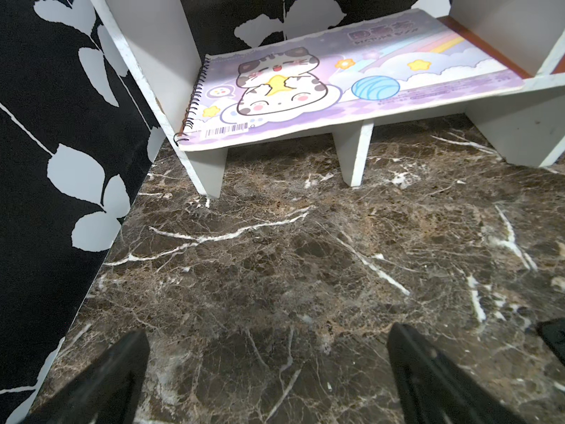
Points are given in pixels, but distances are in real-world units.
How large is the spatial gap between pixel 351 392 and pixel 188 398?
5.57 inches

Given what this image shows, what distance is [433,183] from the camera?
1.016 ft

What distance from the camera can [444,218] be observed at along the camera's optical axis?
28.1 cm

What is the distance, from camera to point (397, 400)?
19.6 centimetres

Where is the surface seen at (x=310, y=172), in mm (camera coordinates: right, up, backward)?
(39, 55, -349)

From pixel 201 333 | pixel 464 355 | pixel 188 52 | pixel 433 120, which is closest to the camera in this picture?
pixel 464 355

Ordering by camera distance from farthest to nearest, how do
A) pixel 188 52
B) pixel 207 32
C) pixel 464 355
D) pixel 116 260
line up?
pixel 207 32 → pixel 116 260 → pixel 188 52 → pixel 464 355

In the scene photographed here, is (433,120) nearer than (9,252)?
No

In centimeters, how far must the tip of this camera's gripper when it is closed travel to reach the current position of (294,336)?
14.9

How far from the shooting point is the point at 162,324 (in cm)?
25.0

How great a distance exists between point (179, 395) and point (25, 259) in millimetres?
247

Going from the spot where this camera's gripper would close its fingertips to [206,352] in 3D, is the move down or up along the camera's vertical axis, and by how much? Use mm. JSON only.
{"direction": "down", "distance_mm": 80}

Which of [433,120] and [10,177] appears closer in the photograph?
[10,177]

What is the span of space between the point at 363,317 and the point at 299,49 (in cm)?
28.9

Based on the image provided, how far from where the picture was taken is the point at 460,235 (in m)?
0.267

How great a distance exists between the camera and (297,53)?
11.21 inches

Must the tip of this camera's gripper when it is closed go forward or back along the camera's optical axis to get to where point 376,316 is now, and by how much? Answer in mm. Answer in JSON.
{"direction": "forward", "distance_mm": 136}

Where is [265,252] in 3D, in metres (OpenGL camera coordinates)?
(-0.022, -0.045, -0.285)

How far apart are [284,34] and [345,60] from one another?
250mm

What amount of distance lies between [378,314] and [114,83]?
52.4cm

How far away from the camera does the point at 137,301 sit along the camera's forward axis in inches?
10.53

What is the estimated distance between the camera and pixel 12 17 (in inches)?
9.88

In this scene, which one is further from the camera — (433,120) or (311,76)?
(433,120)

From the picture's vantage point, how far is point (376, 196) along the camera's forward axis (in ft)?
1.016

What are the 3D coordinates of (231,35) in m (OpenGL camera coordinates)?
(-0.098, 0.313, -0.435)

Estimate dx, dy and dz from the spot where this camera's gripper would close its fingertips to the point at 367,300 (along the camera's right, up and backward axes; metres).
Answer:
(0.089, -0.031, -0.145)

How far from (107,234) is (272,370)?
1.117 ft
